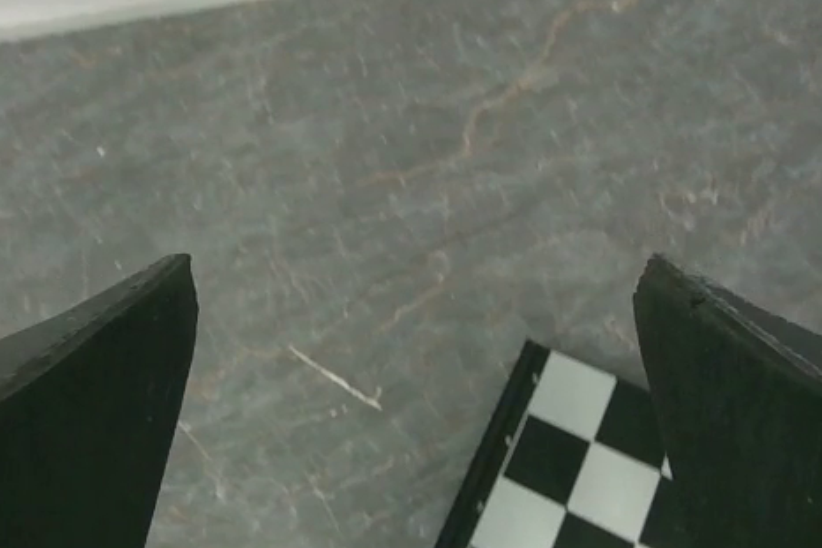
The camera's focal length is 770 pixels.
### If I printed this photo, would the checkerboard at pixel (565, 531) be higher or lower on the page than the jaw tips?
lower

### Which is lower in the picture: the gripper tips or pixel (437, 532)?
pixel (437, 532)

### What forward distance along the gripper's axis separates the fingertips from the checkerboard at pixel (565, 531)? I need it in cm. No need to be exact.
2

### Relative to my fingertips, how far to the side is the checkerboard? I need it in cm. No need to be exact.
right 7

